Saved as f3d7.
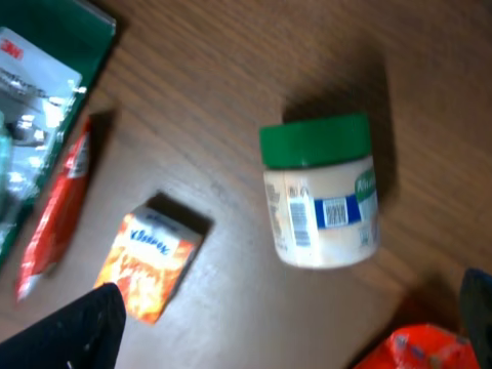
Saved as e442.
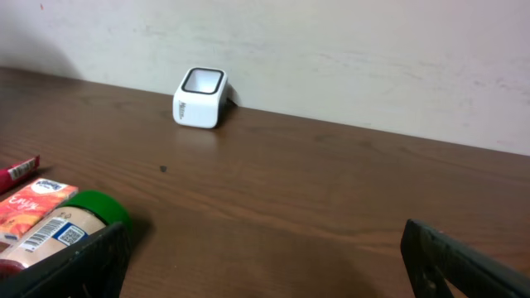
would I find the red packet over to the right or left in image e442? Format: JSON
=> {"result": "left"}
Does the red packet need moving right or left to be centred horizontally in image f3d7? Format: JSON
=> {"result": "right"}
